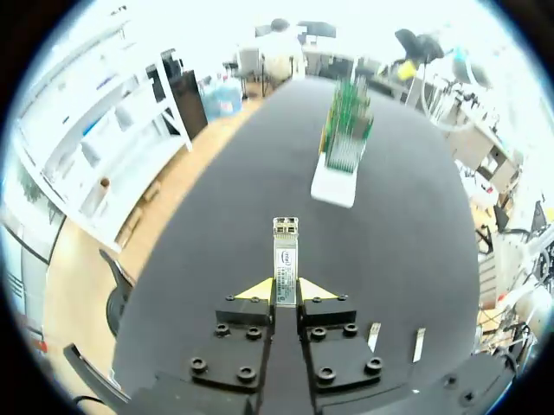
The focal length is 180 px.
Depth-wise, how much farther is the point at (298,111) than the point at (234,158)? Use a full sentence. Measured from the camera, the point at (298,111) sits behind the point at (234,158) by 10.8cm.
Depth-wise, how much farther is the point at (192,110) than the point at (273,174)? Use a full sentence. Measured from the camera, the point at (192,110) sits behind the point at (273,174) by 107.3cm.
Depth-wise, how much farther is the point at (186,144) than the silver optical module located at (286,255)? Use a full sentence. Measured from the camera, the point at (186,144) sits behind the silver optical module located at (286,255) by 134.2cm.
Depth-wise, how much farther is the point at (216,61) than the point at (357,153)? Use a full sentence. Measured from the camera, the point at (216,61) sits behind the point at (357,153) by 149.2cm.
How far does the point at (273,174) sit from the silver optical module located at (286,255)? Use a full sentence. The Euclidean distance from the silver optical module located at (286,255) to the point at (273,174) measures 25.2cm.
